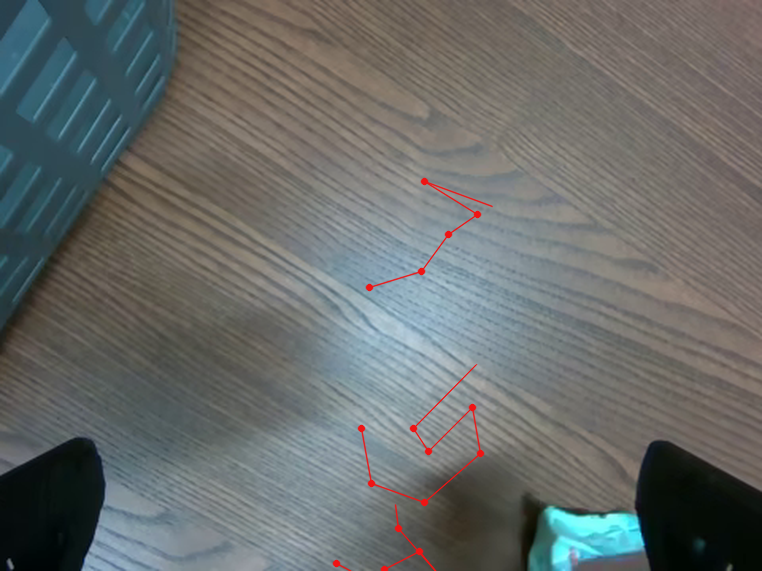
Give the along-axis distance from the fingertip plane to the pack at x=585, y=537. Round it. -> Roughly 0.15m.
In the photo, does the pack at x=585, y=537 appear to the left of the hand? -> No.
